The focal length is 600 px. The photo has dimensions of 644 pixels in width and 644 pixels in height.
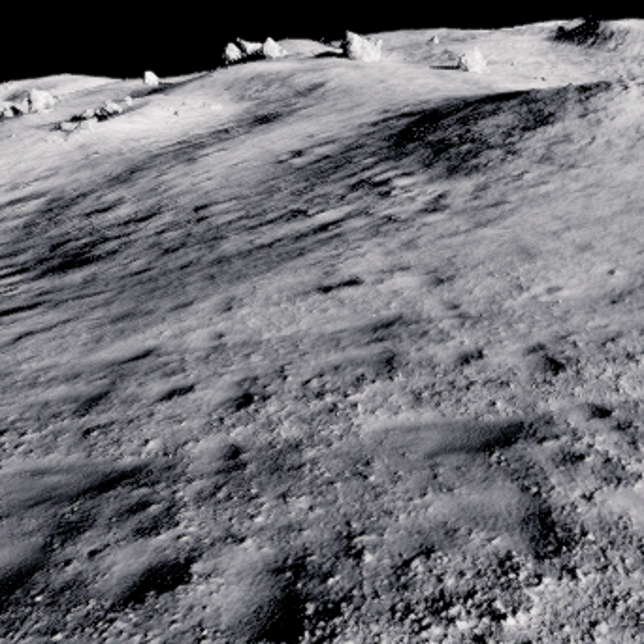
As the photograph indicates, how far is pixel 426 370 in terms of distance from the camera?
8464mm

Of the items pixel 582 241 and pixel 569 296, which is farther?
pixel 582 241

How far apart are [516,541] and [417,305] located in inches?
267

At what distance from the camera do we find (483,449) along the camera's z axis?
6252 millimetres

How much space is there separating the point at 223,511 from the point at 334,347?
4.62 m

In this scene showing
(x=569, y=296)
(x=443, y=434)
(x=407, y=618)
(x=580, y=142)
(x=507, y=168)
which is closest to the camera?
(x=407, y=618)

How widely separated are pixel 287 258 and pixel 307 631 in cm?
1146

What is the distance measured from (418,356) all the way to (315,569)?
5.04 metres

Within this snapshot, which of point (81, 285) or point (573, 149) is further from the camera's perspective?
point (573, 149)

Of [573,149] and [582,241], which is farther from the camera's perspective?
[573,149]

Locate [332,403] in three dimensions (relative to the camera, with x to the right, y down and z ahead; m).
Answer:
(0.10, 1.05, 7.55)

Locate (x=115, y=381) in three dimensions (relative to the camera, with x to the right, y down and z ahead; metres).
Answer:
(-3.10, 0.89, 8.63)

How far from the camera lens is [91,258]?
1768cm

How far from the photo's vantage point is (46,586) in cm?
407

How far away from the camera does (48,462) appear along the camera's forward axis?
20.8 feet

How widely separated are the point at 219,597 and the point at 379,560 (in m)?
1.21

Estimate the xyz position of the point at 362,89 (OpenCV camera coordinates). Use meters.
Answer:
(2.75, -17.88, 50.35)

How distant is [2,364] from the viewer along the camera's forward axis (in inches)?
381

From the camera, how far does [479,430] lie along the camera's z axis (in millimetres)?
6756

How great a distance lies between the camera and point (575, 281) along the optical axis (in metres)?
11.7

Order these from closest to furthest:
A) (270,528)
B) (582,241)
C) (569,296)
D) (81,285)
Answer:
1. (270,528)
2. (569,296)
3. (582,241)
4. (81,285)

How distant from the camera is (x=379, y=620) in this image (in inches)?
146

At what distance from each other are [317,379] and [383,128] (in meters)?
24.9
